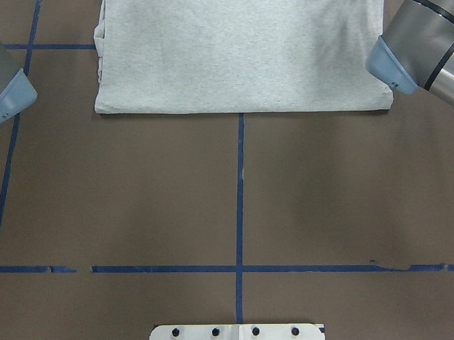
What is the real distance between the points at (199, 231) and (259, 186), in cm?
12.5
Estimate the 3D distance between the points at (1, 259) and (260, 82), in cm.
52.3
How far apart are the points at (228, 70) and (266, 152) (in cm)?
17.1
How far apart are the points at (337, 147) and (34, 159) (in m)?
0.531
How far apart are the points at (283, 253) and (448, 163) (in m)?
0.329
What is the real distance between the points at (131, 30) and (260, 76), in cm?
26.1
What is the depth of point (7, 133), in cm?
82.8
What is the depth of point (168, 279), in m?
0.751
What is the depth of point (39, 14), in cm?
92.2
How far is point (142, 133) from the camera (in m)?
0.834
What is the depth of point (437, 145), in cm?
83.0
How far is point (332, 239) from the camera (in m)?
0.777
